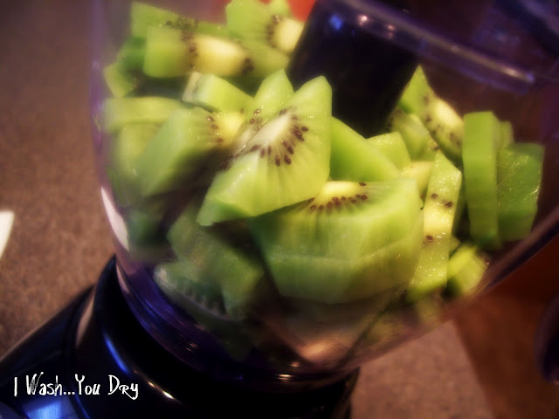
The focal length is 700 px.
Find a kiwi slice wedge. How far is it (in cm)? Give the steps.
Pixel: (343, 240)
Endpoints: (266, 259), (422, 221)
Apparent size = √((422 - 266)² + (259 - 221)²) = 161 px
Real size ≈ 4.3 cm
Depth = focal length · real size / apparent size = 700 · 4.3 / 161 = 18.7 cm
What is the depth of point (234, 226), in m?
0.194
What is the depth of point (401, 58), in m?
0.218
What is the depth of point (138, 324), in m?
0.246
